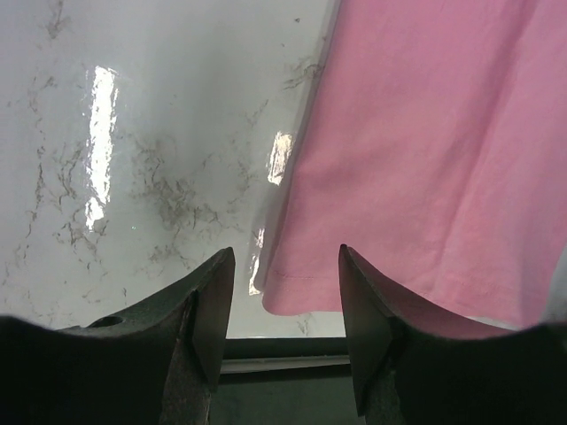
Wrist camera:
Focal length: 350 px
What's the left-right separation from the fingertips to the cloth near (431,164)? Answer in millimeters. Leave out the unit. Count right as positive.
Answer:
+86
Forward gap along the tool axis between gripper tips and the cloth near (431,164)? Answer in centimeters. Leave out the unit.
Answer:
7.1
